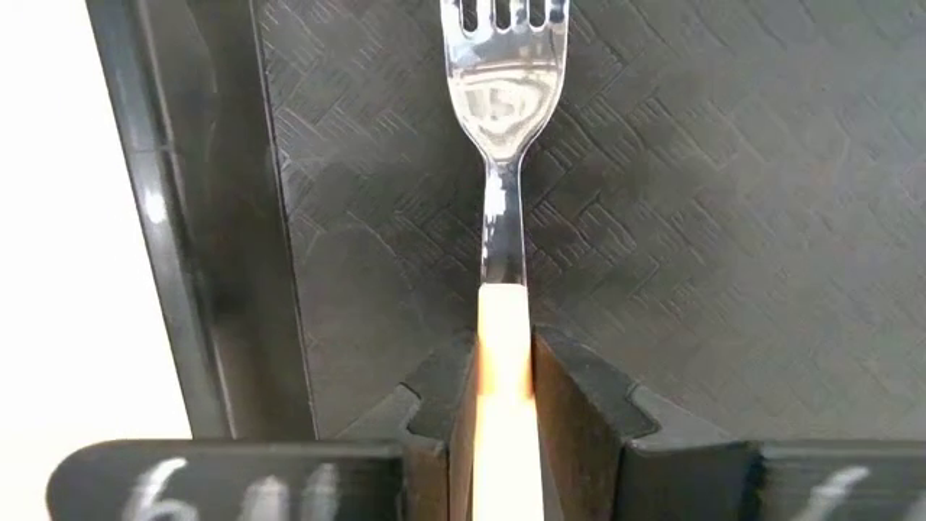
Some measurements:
which direction should the robot hand go, and how much, to face the fork at (504, 87) straight on
Measure in mm.
left: 3 millimetres and up: 57 millimetres
If I'm looking through this camera, how far away is the fork at (504, 87), in mm?
about 89 millimetres
